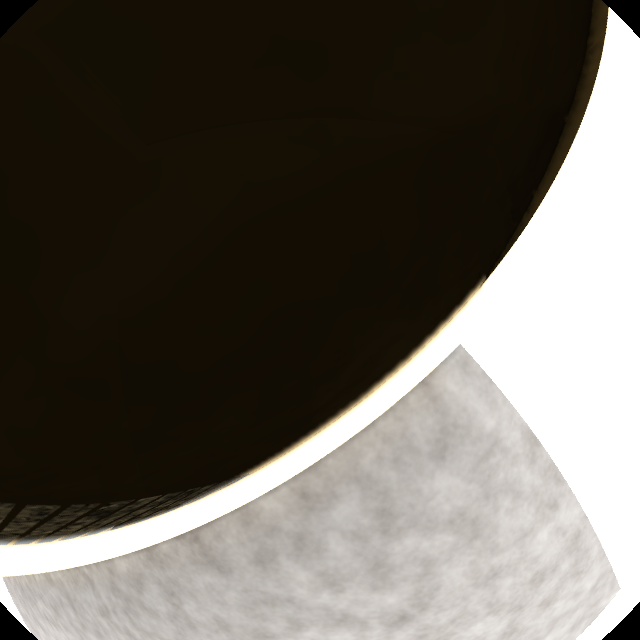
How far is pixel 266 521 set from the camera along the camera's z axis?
1.32 m

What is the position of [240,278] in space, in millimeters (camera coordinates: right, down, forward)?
(-45, -24, 140)

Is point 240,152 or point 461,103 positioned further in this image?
point 461,103

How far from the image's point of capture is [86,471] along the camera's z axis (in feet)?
0.54

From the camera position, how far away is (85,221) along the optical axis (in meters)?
0.06

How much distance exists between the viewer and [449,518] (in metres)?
1.16

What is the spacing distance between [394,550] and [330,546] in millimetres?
416

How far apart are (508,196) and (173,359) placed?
1.738 feet

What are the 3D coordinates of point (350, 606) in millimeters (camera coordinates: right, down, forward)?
(208, 1949, 946)

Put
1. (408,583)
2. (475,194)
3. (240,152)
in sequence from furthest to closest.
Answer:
(408,583) > (475,194) > (240,152)

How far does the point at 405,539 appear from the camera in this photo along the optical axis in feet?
3.77

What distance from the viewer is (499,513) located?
3.541 feet

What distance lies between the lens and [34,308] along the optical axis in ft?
0.20

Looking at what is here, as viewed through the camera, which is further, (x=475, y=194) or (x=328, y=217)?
(x=475, y=194)

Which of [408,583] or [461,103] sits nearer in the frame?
[461,103]

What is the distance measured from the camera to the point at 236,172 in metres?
0.09

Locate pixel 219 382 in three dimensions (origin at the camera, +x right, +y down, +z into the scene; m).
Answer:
(-0.089, 0.055, 0.211)

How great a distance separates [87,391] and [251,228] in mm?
148

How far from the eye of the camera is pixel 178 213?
89 mm

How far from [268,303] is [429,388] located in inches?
64.92

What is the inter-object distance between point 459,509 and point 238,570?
1.59m

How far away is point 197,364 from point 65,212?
139mm

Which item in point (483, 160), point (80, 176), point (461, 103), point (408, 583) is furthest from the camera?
point (408, 583)
